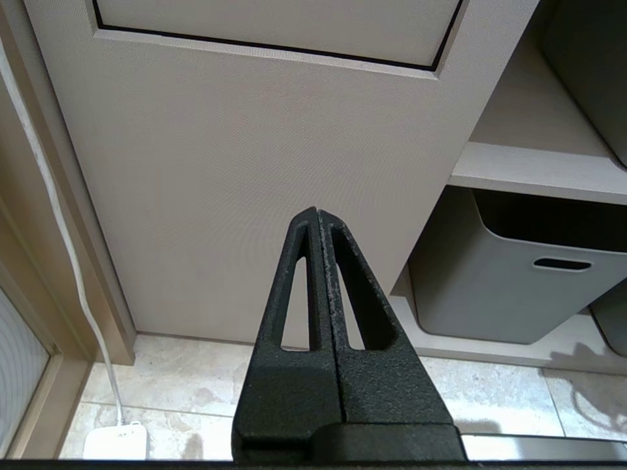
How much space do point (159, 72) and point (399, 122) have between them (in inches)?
9.27

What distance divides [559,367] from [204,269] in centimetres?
79.5

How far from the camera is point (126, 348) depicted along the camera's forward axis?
2.353ft

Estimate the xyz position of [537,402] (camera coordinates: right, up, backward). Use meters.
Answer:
(0.451, -0.339, -0.894)

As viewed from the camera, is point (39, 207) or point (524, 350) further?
point (524, 350)

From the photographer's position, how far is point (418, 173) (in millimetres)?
482

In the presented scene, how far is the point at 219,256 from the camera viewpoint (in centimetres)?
60.9

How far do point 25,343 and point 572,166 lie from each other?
76.0 centimetres

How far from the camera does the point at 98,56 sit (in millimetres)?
373

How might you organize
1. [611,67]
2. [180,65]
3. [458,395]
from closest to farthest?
[180,65], [611,67], [458,395]

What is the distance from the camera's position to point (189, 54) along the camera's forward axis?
378 millimetres

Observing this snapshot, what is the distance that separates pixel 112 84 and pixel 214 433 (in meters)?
0.546

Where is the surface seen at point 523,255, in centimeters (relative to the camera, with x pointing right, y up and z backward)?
(30.2, -3.0, -64.3)

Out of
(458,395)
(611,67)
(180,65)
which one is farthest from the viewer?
(458,395)

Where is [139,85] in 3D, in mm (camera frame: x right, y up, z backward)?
(-168, 143, -399)

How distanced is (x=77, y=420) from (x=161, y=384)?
0.488 ft

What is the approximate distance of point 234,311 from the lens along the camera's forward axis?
2.395 feet

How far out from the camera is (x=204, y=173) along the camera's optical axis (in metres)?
0.491

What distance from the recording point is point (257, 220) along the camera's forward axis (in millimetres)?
547

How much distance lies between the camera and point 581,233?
0.809 metres

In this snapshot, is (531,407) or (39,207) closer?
(39,207)

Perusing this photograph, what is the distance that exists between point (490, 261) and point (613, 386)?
0.548 metres

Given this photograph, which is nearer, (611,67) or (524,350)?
(611,67)
